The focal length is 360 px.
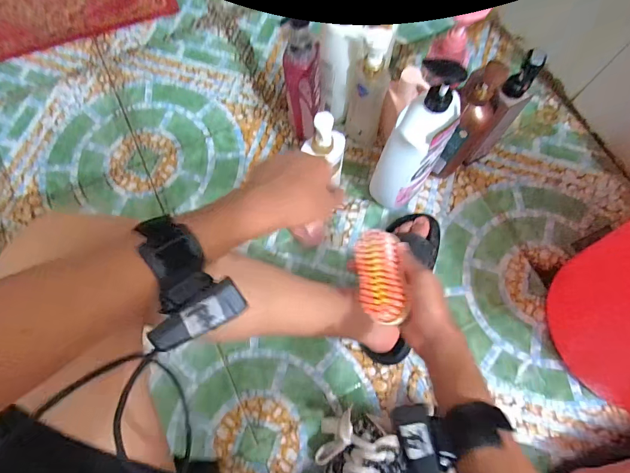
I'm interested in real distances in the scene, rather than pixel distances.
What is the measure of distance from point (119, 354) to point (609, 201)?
2.938 ft

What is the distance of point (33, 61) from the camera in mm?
840

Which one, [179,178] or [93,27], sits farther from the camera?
[93,27]

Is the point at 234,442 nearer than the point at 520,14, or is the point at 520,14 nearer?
the point at 234,442

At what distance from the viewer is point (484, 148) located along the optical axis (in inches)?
28.86

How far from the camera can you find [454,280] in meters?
0.682

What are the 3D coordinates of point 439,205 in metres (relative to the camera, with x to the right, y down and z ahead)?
(0.255, -0.063, 0.731)

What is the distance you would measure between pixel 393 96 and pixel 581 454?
0.687 m

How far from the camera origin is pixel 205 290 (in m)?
0.263

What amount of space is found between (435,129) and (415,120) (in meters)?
0.032

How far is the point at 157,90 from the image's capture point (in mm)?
819

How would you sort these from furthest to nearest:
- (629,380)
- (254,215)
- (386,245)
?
(629,380) → (386,245) → (254,215)

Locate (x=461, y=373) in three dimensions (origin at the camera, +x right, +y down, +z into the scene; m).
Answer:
(0.139, 0.130, 0.338)

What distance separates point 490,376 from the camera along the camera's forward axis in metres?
0.622

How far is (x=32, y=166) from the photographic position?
75.4 centimetres

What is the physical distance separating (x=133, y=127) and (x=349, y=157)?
47.6 cm

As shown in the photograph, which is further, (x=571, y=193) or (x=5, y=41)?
(x=5, y=41)

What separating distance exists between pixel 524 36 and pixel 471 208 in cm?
47.4

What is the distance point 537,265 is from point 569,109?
387 mm

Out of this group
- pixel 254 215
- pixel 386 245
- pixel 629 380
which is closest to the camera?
pixel 254 215

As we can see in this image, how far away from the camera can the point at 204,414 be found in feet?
1.984

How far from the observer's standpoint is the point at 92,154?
0.761 meters

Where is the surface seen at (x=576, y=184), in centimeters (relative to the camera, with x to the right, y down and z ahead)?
(54.4, -10.9, 74.3)
